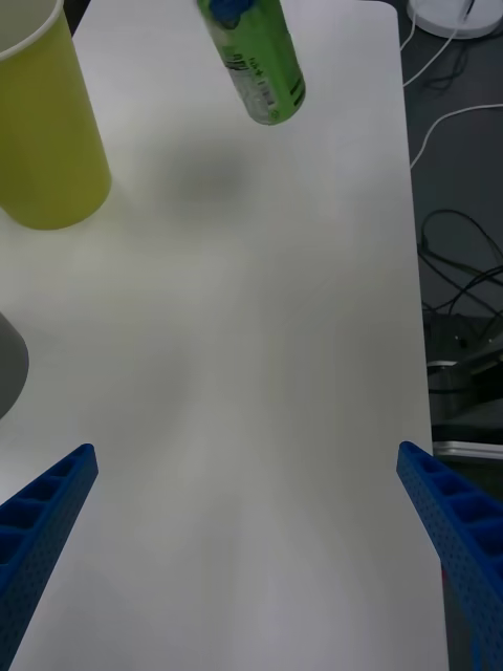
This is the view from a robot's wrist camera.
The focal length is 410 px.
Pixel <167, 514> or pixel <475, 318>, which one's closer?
Pixel <167, 514>
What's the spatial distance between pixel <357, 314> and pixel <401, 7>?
Approx. 249.3 centimeters
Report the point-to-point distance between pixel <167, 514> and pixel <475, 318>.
Approx. 119.0 centimeters
